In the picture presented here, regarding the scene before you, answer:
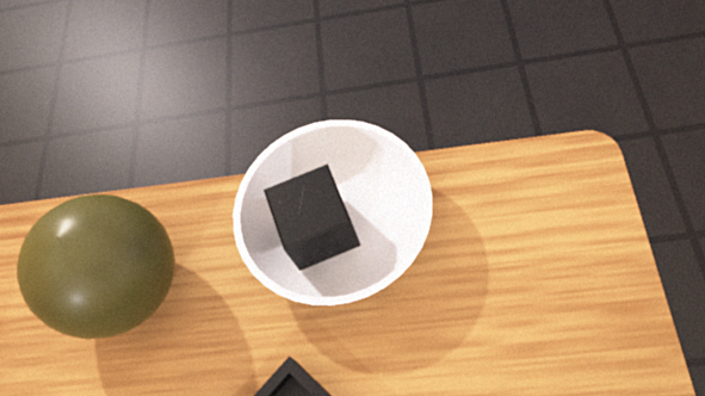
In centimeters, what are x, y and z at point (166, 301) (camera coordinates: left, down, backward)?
(8.8, 4.9, -27.4)

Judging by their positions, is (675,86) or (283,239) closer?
(283,239)

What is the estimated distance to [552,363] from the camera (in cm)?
23.6

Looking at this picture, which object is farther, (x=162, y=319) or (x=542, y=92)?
(x=542, y=92)

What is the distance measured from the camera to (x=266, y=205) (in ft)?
0.902

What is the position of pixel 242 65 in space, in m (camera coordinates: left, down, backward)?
(0.062, -0.075, -0.329)

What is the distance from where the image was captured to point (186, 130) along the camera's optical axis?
31.6 centimetres

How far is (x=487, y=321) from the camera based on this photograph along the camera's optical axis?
9.74 inches

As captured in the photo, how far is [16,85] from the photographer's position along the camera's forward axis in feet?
1.144

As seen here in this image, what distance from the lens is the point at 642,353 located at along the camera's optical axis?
23.3 cm

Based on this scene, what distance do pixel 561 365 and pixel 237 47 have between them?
23.9cm

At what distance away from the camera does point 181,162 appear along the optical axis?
30.7 cm

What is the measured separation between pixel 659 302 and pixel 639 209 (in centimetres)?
4.3

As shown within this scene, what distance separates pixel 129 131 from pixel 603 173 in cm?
24.7

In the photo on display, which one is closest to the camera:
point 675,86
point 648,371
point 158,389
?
point 648,371

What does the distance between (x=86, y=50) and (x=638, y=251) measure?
0.323 m

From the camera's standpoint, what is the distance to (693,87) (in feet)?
0.920
